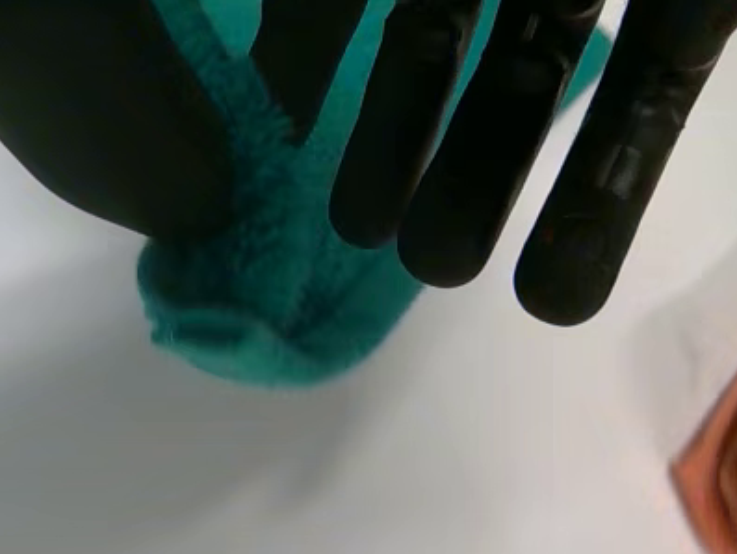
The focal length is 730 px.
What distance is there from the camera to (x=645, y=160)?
117mm

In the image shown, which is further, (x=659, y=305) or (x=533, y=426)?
(x=659, y=305)

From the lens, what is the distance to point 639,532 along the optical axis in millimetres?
291

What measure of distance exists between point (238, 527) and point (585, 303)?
0.132m

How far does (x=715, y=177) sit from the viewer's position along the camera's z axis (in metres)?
0.435

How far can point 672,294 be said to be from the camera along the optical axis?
14.33 inches

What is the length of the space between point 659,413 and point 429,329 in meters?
0.124

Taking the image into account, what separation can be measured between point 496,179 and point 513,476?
6.62 inches

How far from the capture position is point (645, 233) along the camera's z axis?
0.372 m

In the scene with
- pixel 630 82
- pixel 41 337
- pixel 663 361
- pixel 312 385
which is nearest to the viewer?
pixel 630 82

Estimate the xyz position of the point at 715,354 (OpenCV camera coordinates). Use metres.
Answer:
(0.171, 0.038, 0.366)

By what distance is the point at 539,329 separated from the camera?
30.5 cm

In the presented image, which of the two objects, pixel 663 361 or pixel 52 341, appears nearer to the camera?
pixel 52 341

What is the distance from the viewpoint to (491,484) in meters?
0.261

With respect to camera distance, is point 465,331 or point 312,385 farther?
point 465,331

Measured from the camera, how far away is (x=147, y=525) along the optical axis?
0.194m

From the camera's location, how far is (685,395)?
0.341m

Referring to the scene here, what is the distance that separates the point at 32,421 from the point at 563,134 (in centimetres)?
27.7

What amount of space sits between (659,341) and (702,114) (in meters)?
0.183

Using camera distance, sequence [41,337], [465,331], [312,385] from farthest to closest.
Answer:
[465,331] > [312,385] > [41,337]

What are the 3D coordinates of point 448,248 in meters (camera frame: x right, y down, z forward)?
(0.014, -0.005, 0.130)

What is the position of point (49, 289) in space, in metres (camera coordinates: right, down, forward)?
(-0.092, 0.003, 0.206)
